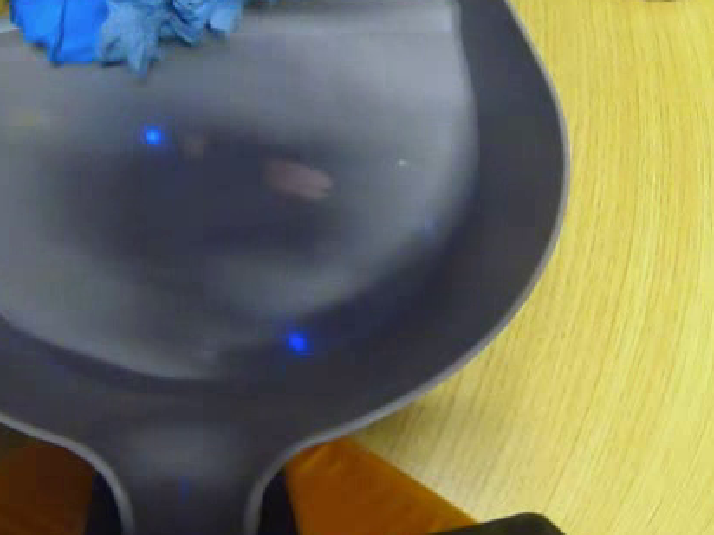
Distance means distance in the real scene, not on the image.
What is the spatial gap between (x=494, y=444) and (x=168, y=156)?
13.9 centimetres

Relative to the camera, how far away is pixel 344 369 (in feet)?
0.457

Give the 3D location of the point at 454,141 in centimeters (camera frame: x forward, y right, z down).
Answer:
(15.9, 3.0, -4.0)

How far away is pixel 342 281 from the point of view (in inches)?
5.92

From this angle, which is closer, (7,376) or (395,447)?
(7,376)

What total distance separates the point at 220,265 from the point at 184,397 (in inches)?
1.62

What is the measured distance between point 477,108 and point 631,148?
0.075 metres

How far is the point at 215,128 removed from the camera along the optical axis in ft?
0.491

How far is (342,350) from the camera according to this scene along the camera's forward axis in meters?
0.146

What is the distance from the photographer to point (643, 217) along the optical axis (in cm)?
18.3

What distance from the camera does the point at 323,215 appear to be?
0.152 metres

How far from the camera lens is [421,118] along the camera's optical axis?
158 mm

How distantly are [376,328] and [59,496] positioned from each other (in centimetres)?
9.0

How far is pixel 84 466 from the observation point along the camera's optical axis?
0.103m

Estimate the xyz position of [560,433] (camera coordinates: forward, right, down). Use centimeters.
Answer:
(16.5, 6.9, 6.2)
